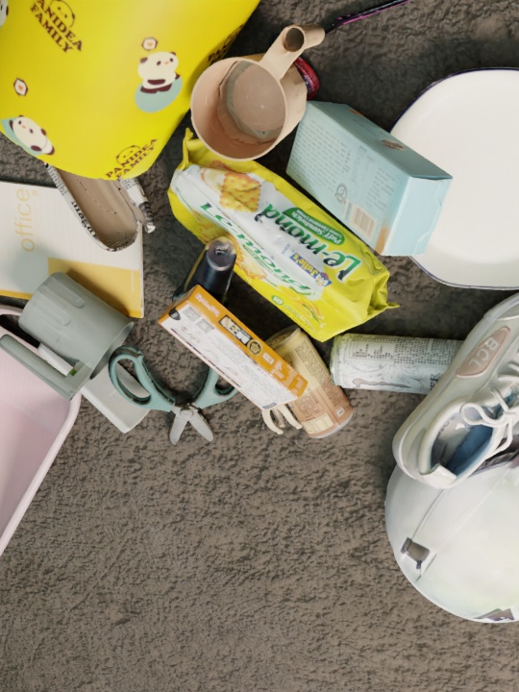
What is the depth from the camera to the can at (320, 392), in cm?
95.5
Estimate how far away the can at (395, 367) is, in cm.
90.8
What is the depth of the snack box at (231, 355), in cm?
90.1
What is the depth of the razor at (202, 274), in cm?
90.0
